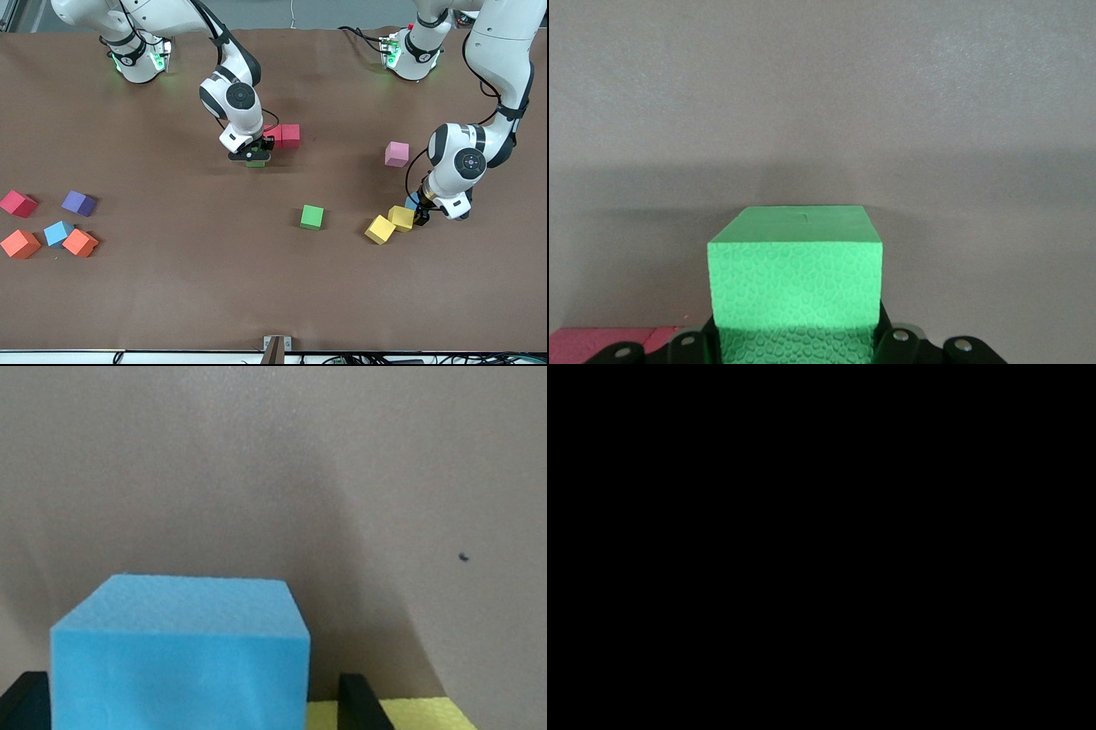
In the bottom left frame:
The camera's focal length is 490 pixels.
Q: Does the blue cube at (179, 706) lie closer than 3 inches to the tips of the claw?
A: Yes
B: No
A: A
